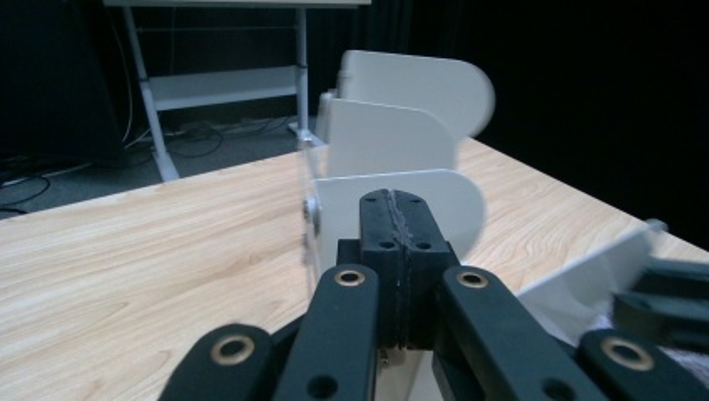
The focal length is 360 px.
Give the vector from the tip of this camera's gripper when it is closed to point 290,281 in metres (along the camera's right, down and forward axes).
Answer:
(-0.066, 0.063, 0.205)

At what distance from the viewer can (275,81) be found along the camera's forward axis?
6.039 feet

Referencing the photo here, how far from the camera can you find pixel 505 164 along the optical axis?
53.7 centimetres

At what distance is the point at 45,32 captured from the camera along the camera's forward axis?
45.76 inches

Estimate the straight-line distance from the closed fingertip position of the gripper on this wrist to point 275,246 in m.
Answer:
0.259

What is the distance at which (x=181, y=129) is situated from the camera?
193.4 cm

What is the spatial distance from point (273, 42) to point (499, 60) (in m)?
1.084

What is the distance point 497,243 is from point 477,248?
0.025m

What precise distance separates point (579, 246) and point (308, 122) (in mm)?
1925

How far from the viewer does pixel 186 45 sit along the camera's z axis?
165.8cm

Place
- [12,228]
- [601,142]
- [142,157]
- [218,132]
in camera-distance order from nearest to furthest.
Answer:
[12,228] < [601,142] < [142,157] < [218,132]

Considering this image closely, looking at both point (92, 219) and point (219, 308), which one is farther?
point (92, 219)

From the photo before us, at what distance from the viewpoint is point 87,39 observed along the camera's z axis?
117.6 cm

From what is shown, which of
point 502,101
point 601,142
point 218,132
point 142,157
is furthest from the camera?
point 218,132

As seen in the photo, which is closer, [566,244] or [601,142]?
[566,244]

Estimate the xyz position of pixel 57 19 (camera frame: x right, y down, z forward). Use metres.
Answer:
(-0.937, -0.574, 1.137)

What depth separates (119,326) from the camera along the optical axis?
269mm

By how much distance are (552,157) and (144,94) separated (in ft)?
5.262

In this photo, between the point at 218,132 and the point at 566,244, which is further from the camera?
the point at 218,132

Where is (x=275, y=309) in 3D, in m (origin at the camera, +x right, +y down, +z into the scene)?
(-0.065, 0.088, 0.293)

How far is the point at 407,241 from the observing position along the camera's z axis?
84mm

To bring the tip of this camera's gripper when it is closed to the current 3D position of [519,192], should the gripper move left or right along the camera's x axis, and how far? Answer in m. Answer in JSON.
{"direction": "right", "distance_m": 0.205}

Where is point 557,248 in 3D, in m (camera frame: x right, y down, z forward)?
(0.215, 0.050, 0.383)

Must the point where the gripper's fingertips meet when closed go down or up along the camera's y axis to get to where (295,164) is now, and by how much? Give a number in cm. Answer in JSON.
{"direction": "up", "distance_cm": 5.7}

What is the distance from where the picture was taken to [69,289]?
293mm

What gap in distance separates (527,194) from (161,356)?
43.8cm

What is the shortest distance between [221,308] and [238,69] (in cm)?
174.7
